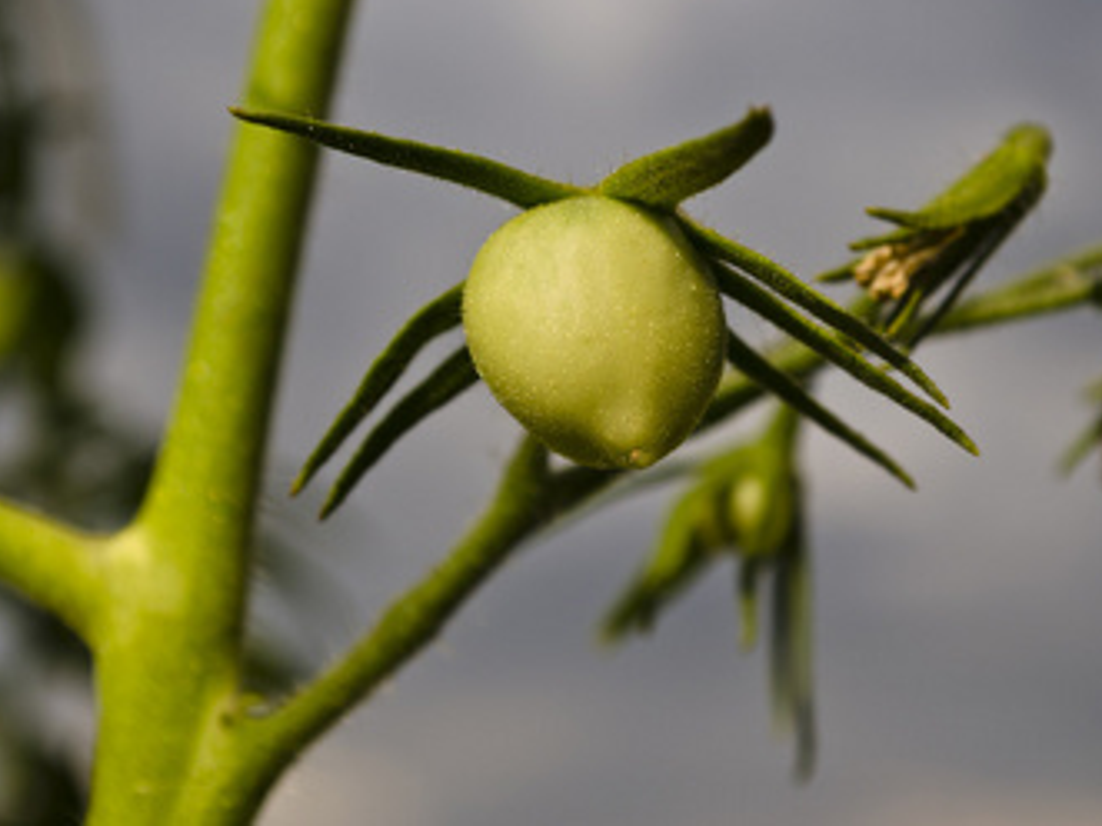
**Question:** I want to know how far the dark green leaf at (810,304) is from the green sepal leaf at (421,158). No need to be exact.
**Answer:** 2 cm

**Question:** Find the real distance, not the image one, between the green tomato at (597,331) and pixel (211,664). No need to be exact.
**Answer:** 6 cm

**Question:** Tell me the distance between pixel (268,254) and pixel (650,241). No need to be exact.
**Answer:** 6 cm

